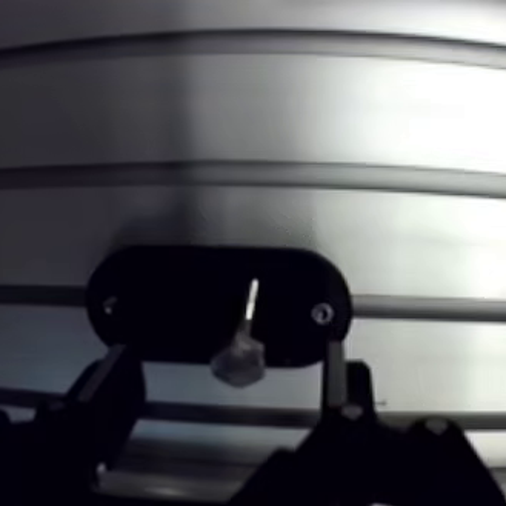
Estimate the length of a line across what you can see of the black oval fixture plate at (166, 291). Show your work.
True span ≈ 10.3 cm
Opposite edges: (86, 302), (351, 309)
Span in pixels = √((351 - 86)² + (309 - 302)²) = 265 px
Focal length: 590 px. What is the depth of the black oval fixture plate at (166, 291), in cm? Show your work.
Distance = focal length · true span / span in pixels = 590 · 10.3 / 265 = 22.9 cm
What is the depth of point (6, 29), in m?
0.192
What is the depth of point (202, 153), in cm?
21.0
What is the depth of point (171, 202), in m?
0.216
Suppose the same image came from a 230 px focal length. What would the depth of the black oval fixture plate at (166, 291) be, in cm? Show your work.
Distance = focal length · true span / span in pixels = 230 · 10.3 / 265 = 8.9 cm
